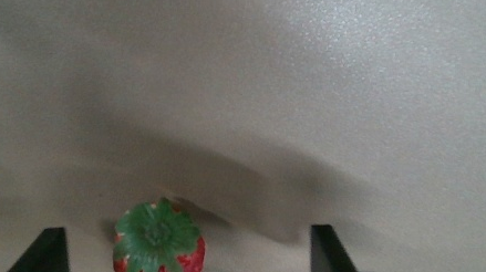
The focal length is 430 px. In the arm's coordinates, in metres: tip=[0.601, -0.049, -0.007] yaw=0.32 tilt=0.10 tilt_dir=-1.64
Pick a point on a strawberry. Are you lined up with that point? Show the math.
Strawberry: pixel (161, 246)
Spot straight below the gripper: (190, 242)
Error right in the picture ≈ -0.007 m
Error up in the picture ≈ 0.011 m
Picture right, in the arm's axes = (cos(yaw), sin(yaw)) = (cos(0.32), sin(0.32)) = (0.949, 0.315)
Picture up, in the arm's axes = (-sin(yaw), cos(yaw)) = (-0.315, 0.949)
Move = error right × picture right + error up × picture up = -0.007 × (0.949, 0.315) + 0.011 × (-0.315, 0.949) = (-0.010, 0.008) m
Target = tip + move = (0.601, -0.049) + (-0.010, 0.008) = (0.591, -0.041) m
Length of the move = √((-0.010)² + 0.008²) = 0.013 m
Lined up (within 0.02 m)? 0.013 < 0.02, so yes
